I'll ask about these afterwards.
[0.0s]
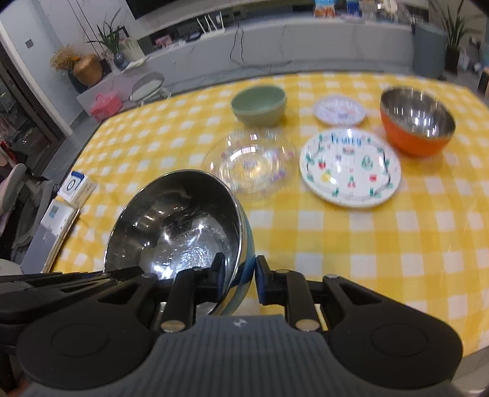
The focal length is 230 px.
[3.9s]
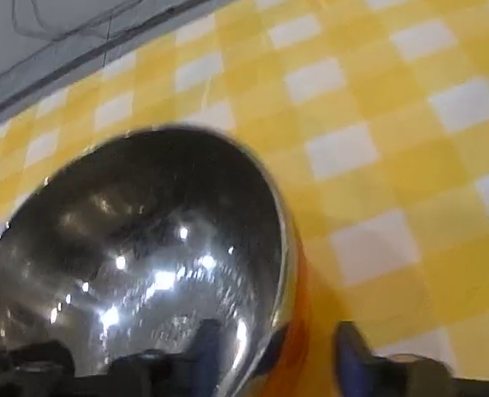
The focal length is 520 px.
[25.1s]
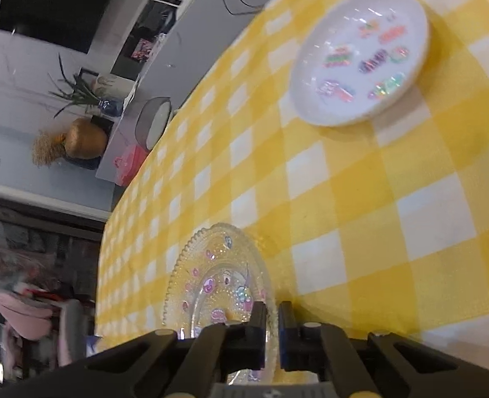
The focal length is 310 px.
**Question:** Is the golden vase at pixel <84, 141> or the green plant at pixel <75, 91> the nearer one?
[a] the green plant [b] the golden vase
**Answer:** a

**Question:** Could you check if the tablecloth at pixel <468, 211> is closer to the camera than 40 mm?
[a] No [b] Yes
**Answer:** a

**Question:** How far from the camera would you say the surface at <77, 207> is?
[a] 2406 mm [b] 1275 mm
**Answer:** a

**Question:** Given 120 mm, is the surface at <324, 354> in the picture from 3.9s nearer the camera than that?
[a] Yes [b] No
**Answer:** b

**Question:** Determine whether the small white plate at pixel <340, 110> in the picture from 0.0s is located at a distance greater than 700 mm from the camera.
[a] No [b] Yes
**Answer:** a

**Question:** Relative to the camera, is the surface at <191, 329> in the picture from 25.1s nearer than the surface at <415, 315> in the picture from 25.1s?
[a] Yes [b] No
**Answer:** b

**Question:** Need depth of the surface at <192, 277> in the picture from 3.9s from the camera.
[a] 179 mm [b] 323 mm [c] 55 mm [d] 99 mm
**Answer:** a

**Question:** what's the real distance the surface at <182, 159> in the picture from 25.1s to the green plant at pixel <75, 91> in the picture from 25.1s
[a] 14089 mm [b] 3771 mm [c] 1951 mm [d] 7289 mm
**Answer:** c

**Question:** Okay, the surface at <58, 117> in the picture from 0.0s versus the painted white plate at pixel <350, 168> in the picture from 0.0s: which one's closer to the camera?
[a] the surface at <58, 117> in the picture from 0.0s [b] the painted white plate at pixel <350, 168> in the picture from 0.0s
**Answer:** b

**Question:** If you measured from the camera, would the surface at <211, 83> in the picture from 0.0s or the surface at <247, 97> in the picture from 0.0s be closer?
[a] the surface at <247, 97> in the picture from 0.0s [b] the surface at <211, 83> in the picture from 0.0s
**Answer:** a

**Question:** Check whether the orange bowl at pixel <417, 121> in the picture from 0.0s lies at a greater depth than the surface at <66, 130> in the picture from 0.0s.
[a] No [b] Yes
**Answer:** a

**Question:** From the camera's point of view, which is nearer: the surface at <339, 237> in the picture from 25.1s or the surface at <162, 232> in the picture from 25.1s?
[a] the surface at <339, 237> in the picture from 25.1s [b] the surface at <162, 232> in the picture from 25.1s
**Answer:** a

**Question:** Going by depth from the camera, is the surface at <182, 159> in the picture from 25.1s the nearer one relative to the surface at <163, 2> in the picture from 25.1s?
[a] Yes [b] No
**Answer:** a

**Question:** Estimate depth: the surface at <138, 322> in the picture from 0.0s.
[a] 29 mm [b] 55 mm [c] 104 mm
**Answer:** b

